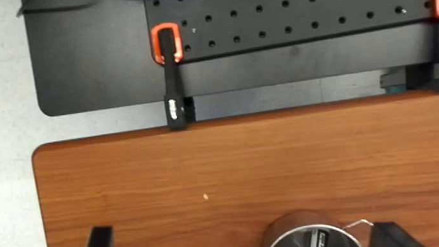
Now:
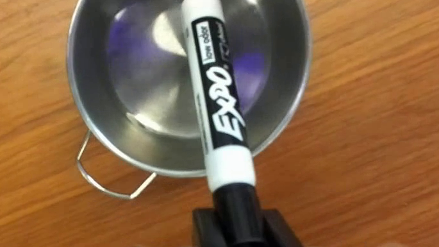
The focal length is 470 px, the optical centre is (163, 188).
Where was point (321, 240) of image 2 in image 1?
out of view
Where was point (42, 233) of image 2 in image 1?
out of view
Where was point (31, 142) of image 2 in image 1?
out of view
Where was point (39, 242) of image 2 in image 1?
out of view
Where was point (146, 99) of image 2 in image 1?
out of view
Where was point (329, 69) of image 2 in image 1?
out of view
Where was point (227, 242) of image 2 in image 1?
on the gripper
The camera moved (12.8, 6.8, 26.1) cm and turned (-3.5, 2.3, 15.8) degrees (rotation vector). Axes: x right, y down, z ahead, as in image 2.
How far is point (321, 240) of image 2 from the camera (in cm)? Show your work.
In image 1: out of view, so can't triangulate
Depth ≈ 27.8 cm
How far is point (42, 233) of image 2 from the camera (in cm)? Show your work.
In image 1: out of view, so can't triangulate
Depth ≈ 29.4 cm
